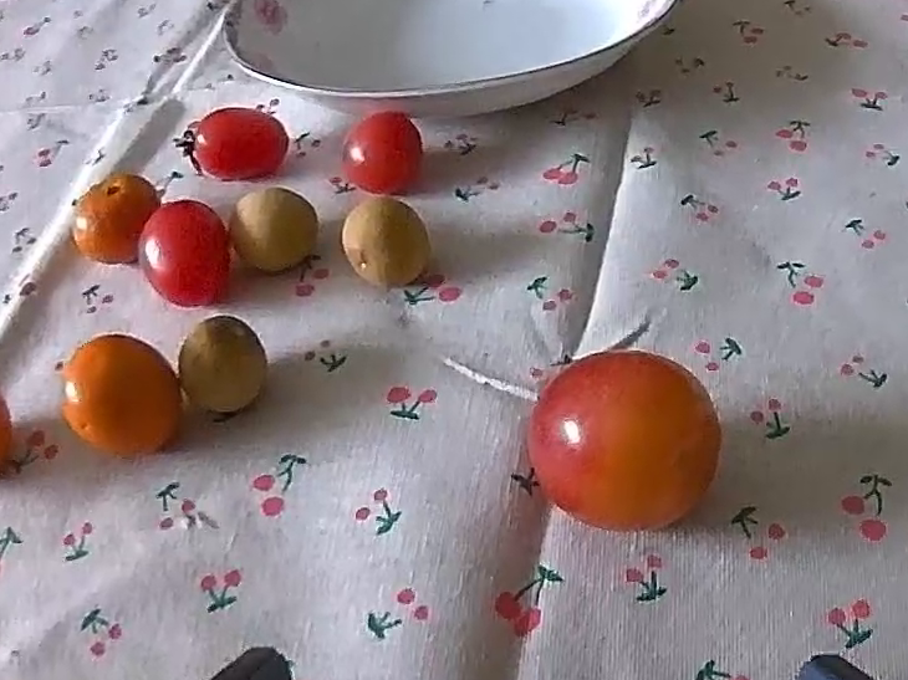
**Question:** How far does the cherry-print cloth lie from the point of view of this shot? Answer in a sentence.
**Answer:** The depth is 26.6 centimetres.

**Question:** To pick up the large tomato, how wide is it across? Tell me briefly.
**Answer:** Something like 4.4 centimetres.

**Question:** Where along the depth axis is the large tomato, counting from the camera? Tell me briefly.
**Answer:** Roughly 19.5 centimetres from the viewpoint.

